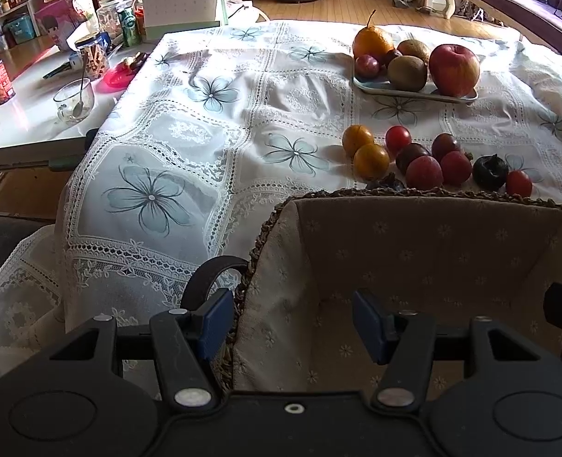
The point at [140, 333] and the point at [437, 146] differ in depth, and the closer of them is the point at [140, 333].
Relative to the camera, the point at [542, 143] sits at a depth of 365 mm.
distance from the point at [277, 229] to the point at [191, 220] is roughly 111 mm
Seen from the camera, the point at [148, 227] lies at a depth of 252 mm.
